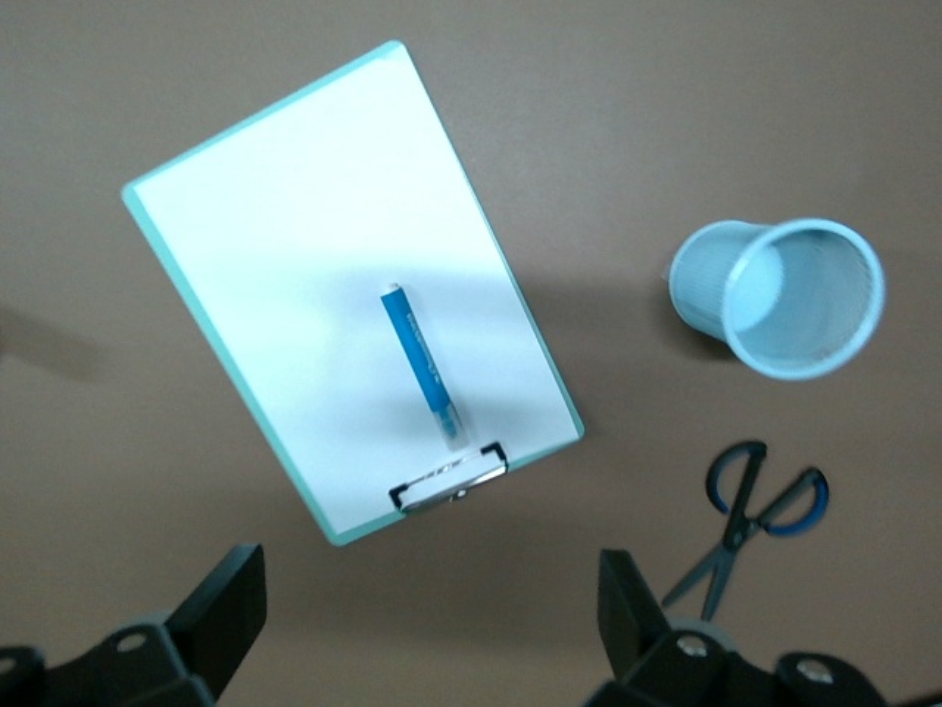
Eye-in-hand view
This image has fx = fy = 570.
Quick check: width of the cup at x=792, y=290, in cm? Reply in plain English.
The estimated width of the cup at x=792, y=290 is 8.7 cm.
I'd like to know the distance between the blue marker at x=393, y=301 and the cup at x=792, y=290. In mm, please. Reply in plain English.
As the crow flies, the blue marker at x=393, y=301 to the cup at x=792, y=290 is 275 mm.
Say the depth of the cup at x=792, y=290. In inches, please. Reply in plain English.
The estimated depth of the cup at x=792, y=290 from the camera is 15.3 in.
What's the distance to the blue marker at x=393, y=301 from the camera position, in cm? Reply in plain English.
The distance from the camera to the blue marker at x=393, y=301 is 39.8 cm.
